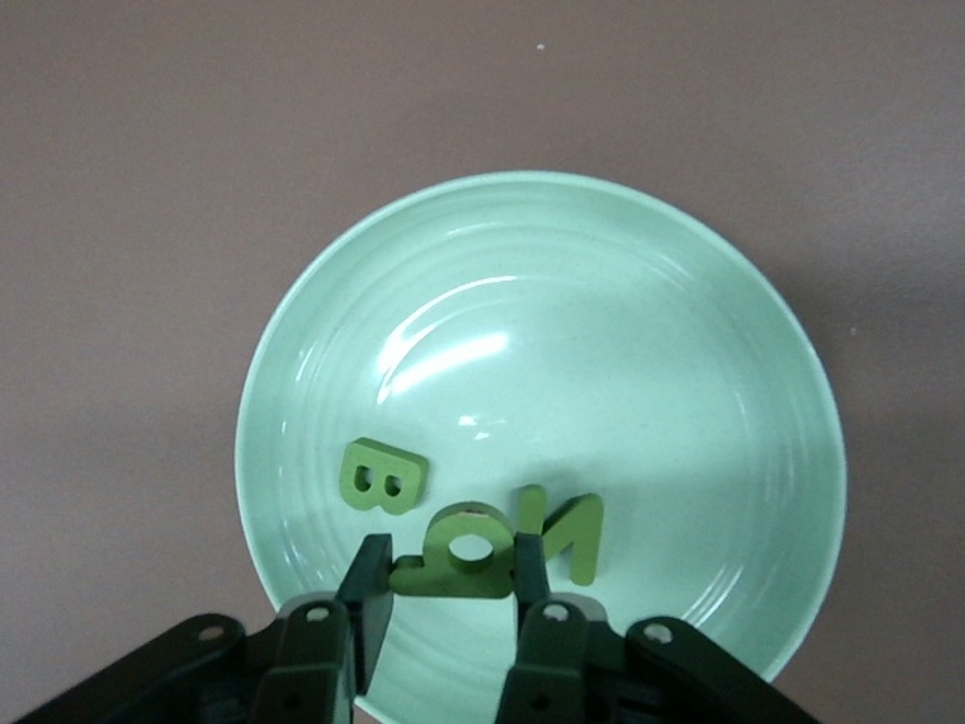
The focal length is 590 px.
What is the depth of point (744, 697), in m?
0.092
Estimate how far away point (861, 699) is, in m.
0.201
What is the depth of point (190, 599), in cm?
24.7
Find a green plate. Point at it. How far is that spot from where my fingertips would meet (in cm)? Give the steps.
Where the fingertips would meet: pixel (450, 589), depth ≈ 16.4 cm
Green plate: pixel (523, 328), depth ≈ 20.7 cm
Forward = object depth - fingertip depth = 20.7 - 16.4 = 4.3 cm
Right of the fingertips ≈ 2.3 cm
Down from the fingertips ≈ -7.6 cm
Distance = √(forward² + right² + down²) = √(4.3² + 2.3² + (-7.6)²) = 9.0 cm
